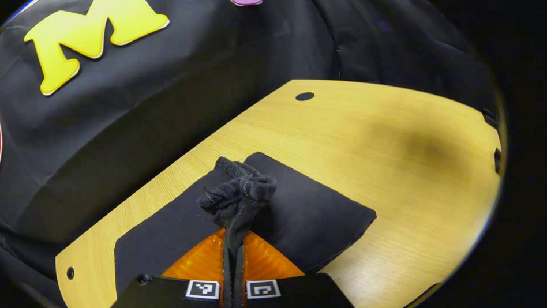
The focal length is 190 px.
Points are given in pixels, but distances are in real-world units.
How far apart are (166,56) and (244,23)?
0.265 meters

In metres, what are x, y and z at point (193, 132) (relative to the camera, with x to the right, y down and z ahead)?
(-0.195, -0.060, 0.418)

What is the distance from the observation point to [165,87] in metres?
0.324

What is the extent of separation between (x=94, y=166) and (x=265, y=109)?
1.469 feet

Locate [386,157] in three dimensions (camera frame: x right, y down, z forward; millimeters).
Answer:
(174, 6, 244)

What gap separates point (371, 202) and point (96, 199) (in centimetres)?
53.9

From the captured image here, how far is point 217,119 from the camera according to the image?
0.456 metres

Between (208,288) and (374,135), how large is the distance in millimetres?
321

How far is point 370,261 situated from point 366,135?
224mm

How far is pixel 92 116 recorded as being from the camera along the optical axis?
22.6cm

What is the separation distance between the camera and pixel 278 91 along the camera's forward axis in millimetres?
542

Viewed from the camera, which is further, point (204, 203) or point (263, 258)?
point (204, 203)

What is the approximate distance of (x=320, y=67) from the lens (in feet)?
2.247

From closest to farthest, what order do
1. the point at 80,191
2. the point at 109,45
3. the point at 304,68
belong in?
the point at 109,45 → the point at 80,191 → the point at 304,68

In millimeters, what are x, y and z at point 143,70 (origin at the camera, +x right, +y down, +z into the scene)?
(-255, -201, 274)

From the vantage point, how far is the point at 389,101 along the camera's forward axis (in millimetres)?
348

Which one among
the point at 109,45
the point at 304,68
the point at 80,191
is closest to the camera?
the point at 109,45

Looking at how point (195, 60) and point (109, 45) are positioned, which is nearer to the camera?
point (109, 45)

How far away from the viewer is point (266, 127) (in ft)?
1.314

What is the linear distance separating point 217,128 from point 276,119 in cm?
16.2

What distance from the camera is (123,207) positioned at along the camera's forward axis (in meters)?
0.315

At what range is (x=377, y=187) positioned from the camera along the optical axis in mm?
213

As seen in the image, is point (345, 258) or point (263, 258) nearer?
point (263, 258)
